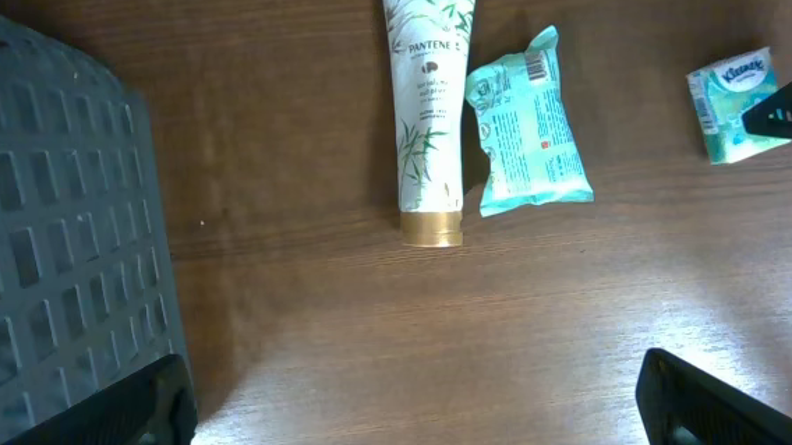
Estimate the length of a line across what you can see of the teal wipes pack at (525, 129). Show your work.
Physical size ≈ 11.0 cm
Edges: (515, 54), (536, 203)
Size in the image = sqrt((536 - 515)^2 + (203 - 54)^2) = 150 px
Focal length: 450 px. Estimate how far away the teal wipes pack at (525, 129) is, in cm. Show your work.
Distance from the camera = focal length * physical size / size in the image = 450 * 11.0 / 150 = 33.0 cm
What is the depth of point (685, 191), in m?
0.375
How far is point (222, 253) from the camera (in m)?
0.381
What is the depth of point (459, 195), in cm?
33.1
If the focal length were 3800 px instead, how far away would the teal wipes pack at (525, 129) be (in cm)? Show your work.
Distance from the camera = focal length * physical size / size in the image = 3800 * 11.0 / 150 = 278.7 cm
